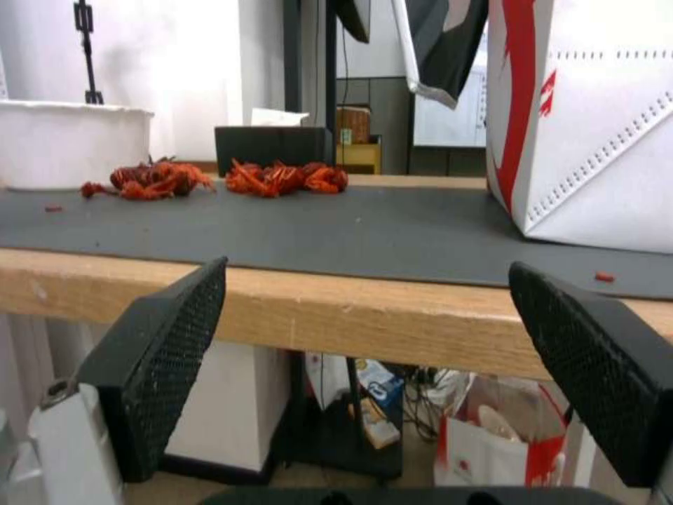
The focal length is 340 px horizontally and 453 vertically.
> Is the spot at (497, 30) in excess of 0.2 metres from the lens?
yes
> whether the spot at (5, 357) is farther from the viewer than the spot at (409, 400)
no
> Give me the range from the camera to the spot at (197, 160). I need it in metres.
approx. 0.875 metres
> Depth reading at the spot at (554, 227)? I need it in metres.
approx. 0.248 metres
> Range to the spot at (425, 257)? I need it in metres.
approx. 0.224 metres
> Give me the depth of the spot at (85, 247). I need it in metres.
approx. 0.237 metres
> What's the as-the-crow-flies distance from the spot at (497, 30) to the spot at (197, 160)? I need it in metres.
approx. 0.749 metres
> Say how far the spot at (409, 400) is from the spot at (85, 247). I need it in metres.
approx. 1.314 metres
